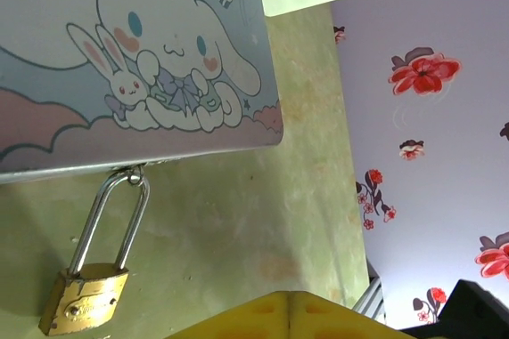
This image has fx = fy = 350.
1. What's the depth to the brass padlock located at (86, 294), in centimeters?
14.4 cm
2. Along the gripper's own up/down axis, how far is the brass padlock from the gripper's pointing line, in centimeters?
down by 4.0 cm
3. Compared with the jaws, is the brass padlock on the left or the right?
left
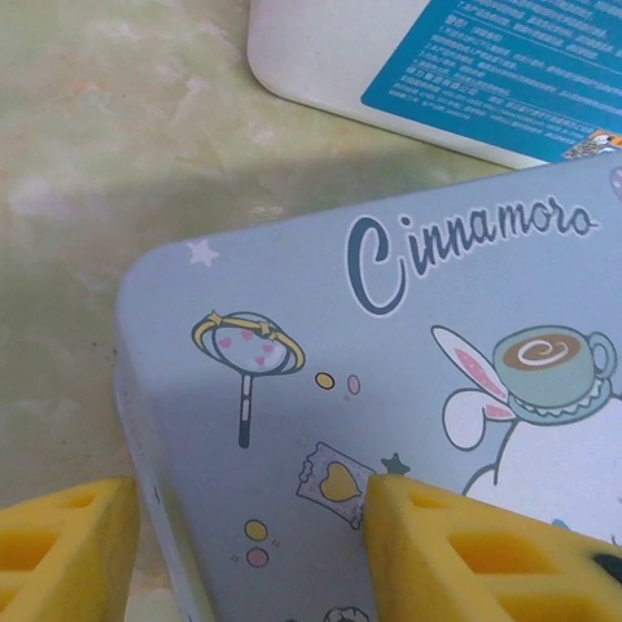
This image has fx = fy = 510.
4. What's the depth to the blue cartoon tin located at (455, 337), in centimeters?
11.2 cm
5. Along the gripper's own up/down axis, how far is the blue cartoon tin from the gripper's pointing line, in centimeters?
up by 1.3 cm
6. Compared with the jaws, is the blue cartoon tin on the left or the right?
right
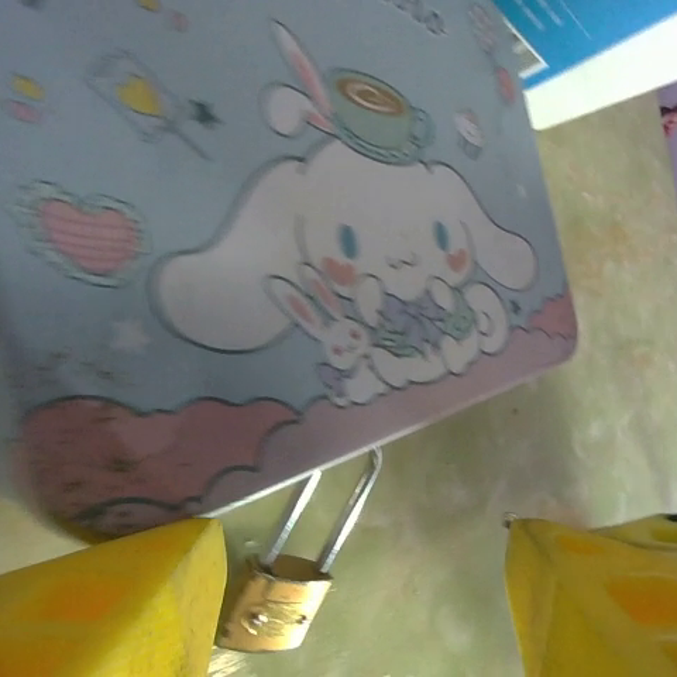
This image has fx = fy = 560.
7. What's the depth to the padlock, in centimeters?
16.4 cm
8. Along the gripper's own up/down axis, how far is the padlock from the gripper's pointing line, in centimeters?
down by 7.4 cm
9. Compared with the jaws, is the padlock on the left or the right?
left
